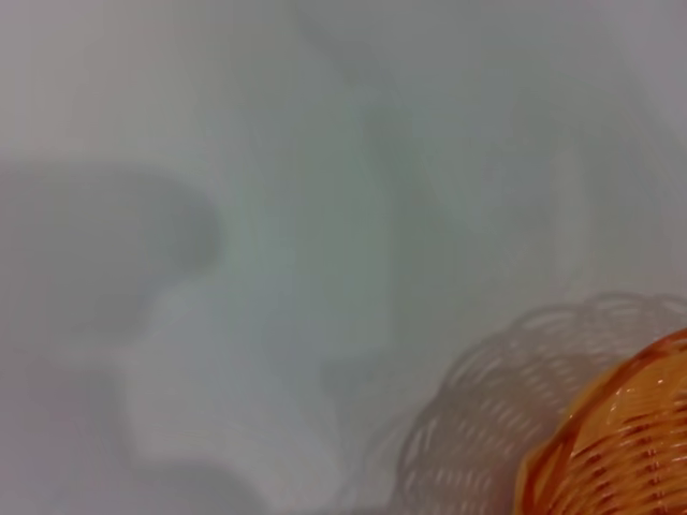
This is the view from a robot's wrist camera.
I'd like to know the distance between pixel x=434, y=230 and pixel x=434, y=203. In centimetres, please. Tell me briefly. The direct distance between pixel x=434, y=230 and pixel x=434, y=203 works out to 1.0 cm.
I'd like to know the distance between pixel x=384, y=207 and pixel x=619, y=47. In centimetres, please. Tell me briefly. The direct distance between pixel x=384, y=207 and pixel x=619, y=47 works out to 13.0 cm.
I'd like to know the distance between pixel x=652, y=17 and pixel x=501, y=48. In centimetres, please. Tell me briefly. The direct distance between pixel x=652, y=17 and pixel x=501, y=48 works out to 8.1 cm.
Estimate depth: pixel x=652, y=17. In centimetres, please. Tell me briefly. The range from the camera to pixel x=652, y=17 is 28.1 cm.
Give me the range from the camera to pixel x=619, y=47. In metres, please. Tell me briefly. In camera coordinates, pixel x=619, y=47 has a depth of 0.271 m.
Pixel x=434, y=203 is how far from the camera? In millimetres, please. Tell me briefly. Looking through the camera, pixel x=434, y=203 is about 231 mm away.
